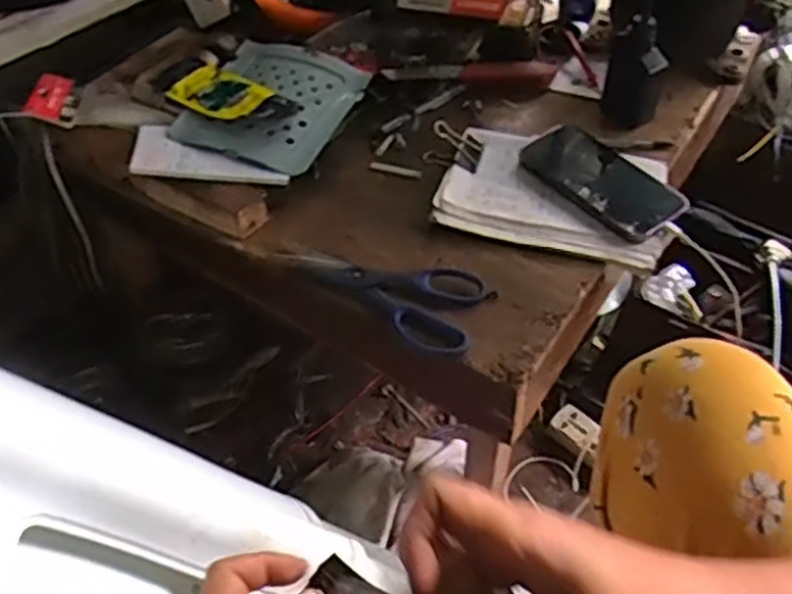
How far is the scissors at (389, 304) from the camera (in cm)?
66.3
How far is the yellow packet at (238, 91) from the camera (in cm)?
80.1
